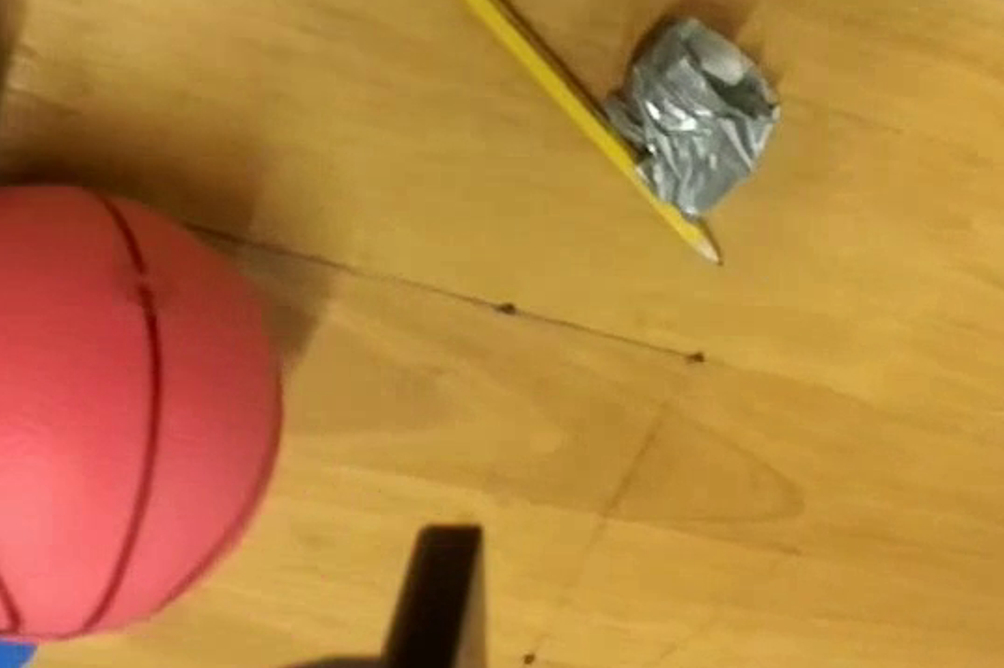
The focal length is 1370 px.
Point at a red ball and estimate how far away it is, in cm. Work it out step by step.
Position in the image: (38, 387)
Edges: (37, 187), (37, 639)
Apparent size = 639 - 187 = 452 px
Physical size ≈ 11.4 cm
Depth = focal length * physical size / apparent size = 1370 * 11.4 / 452 = 34.6 cm
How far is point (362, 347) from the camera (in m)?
0.440
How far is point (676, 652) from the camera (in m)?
0.553
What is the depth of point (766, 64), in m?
0.398
